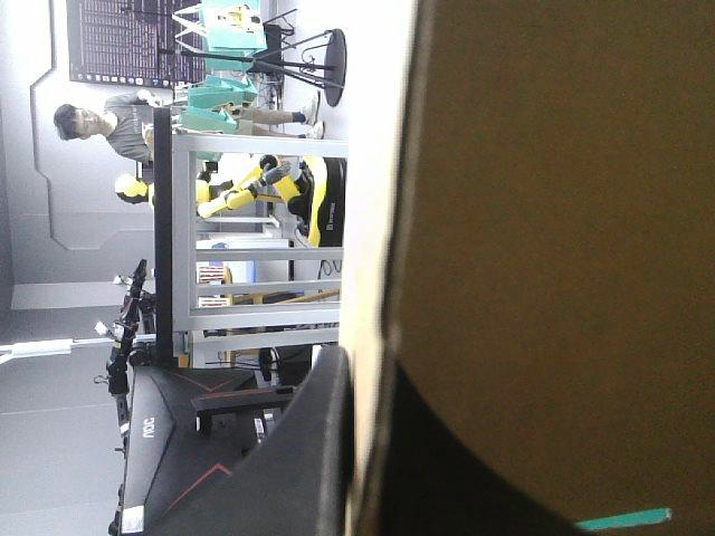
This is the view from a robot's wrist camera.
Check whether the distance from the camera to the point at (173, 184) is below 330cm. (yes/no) Yes
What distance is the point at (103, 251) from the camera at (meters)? Approximately 4.629m.
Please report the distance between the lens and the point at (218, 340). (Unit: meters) It's about 2.020m away.
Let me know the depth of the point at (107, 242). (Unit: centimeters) I'd estimate 462.1cm.
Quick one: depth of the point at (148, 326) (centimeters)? 205.8cm from the camera.
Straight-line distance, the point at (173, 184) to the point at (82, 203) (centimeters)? 316.7cm
